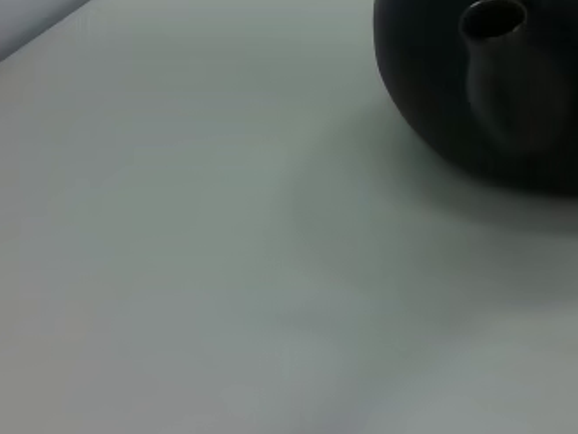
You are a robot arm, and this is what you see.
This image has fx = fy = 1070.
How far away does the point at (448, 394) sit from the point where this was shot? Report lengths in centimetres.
28 centimetres from the camera.

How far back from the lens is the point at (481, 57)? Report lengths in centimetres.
26 centimetres or so.

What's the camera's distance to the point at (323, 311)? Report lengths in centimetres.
About 31 centimetres from the camera.

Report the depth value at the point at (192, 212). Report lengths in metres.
It's about 0.36 metres away.

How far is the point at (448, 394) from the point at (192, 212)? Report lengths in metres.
Just about 0.12 metres.

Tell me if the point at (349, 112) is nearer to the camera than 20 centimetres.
no

